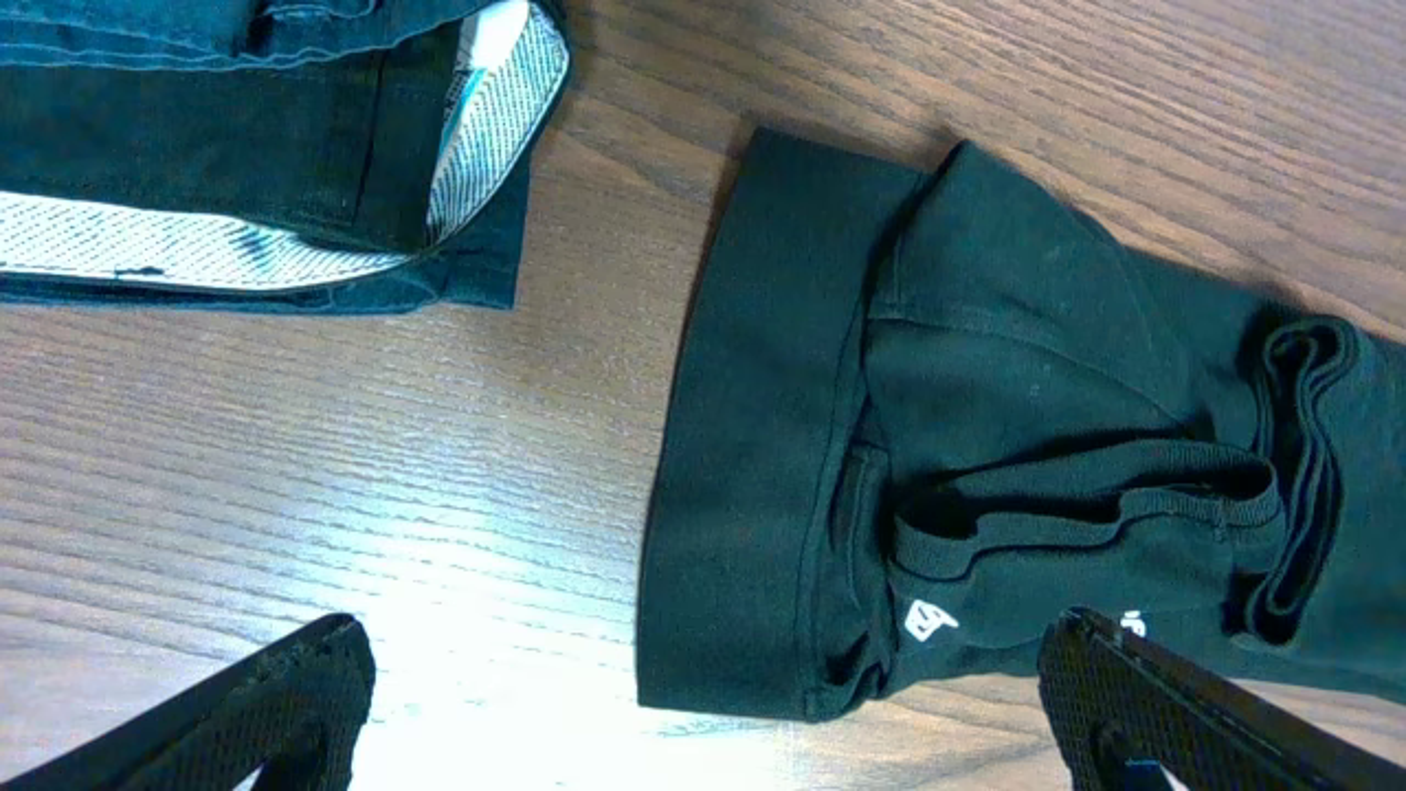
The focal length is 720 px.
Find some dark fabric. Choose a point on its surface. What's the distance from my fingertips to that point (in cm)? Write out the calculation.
Where the fingertips would meet: at (702, 649), depth ~ 9.5 cm
Dark fabric: at (1013, 427), depth ~ 27.5 cm
Forward = object depth - fingertip depth = 27.5 - 9.5 = 18.0 cm
Right of the fingertips ~ 11.9 cm
Down from the fingertips ~ -2.2 cm
Straight-line distance = sqrt(forward**2 + right**2 + down**2) = sqrt(18.0**2 + 11.9**2 + (-2.2)**2) = 21.7 cm
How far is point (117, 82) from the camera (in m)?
0.16
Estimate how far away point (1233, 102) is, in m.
0.31
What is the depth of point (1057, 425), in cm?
28.1
